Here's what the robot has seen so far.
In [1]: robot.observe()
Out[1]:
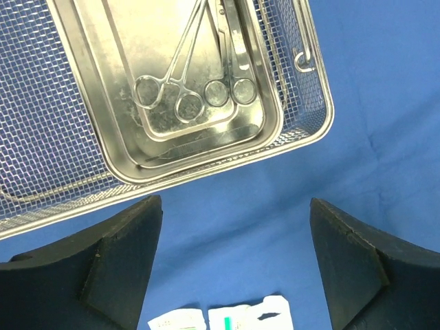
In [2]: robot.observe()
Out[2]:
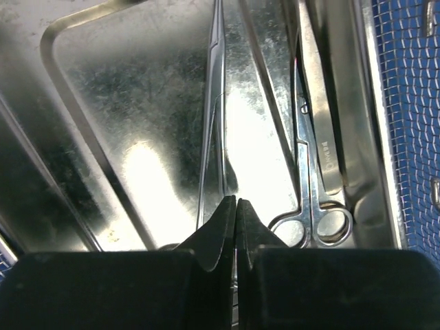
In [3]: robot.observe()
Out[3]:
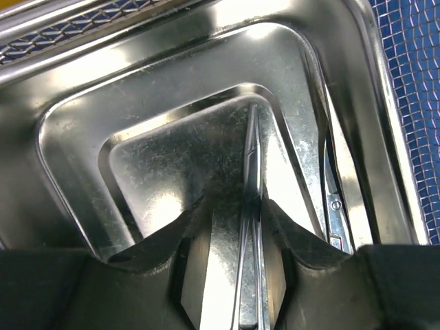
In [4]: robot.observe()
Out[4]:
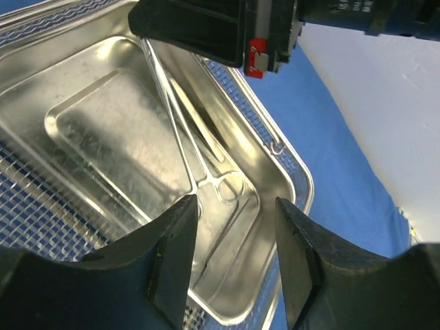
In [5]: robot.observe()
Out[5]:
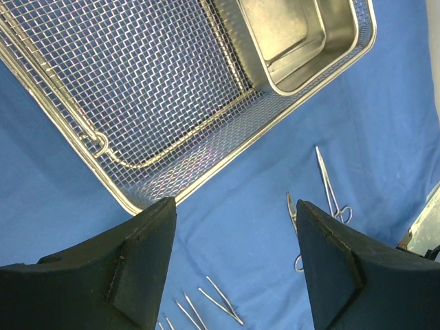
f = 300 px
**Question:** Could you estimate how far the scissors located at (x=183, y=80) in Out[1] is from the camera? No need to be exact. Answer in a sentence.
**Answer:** The range from the camera to the scissors located at (x=183, y=80) in Out[1] is 0.29 m.

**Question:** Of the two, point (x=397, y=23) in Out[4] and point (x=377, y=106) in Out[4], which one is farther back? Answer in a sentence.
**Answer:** Comparing how far point (x=397, y=23) in Out[4] and point (x=377, y=106) in Out[4] are from the camera, the farther is point (x=377, y=106) in Out[4].

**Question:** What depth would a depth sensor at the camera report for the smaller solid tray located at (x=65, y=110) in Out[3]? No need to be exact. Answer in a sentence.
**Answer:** The smaller solid tray located at (x=65, y=110) in Out[3] lies at roughly 0.16 m from the camera.

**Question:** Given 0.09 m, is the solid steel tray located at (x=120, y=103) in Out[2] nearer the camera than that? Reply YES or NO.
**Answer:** NO

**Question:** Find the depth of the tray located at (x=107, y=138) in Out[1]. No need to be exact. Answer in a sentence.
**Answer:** Relative to the camera, the tray located at (x=107, y=138) in Out[1] sits at a depth of 0.27 m.

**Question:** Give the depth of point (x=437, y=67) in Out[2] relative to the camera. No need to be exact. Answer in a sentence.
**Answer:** Point (x=437, y=67) in Out[2] sits 0.13 m from the camera.

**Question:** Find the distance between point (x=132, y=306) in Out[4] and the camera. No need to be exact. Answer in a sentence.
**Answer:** The distance between the lens and point (x=132, y=306) in Out[4] is 0.06 m.

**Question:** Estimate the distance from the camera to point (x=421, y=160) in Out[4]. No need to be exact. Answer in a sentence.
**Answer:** The range from the camera to point (x=421, y=160) in Out[4] is 0.57 m.

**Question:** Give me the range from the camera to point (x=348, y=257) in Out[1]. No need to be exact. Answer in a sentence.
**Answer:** The range from the camera to point (x=348, y=257) in Out[1] is 0.09 m.

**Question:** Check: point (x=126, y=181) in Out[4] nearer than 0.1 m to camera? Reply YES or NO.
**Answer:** NO

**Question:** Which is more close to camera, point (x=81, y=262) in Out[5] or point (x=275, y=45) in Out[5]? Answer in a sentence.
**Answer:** Between point (x=81, y=262) in Out[5] and point (x=275, y=45) in Out[5], the lens is nearest to point (x=81, y=262) in Out[5].

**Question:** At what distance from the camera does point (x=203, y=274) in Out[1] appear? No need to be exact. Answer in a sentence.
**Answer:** Point (x=203, y=274) in Out[1] appears at a camera distance of 0.33 m.

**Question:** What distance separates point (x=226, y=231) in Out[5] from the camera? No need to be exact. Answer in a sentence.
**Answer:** The depth of point (x=226, y=231) in Out[5] is 0.35 m.

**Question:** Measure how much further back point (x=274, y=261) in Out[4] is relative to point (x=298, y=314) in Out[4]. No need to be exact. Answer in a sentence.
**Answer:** The offset in depth of point (x=274, y=261) in Out[4] relative to point (x=298, y=314) in Out[4] is 0.18 m.

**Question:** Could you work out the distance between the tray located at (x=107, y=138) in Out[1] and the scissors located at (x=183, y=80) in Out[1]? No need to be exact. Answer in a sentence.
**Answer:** Between the tray located at (x=107, y=138) in Out[1] and the scissors located at (x=183, y=80) in Out[1], the distance is 0.09 m.

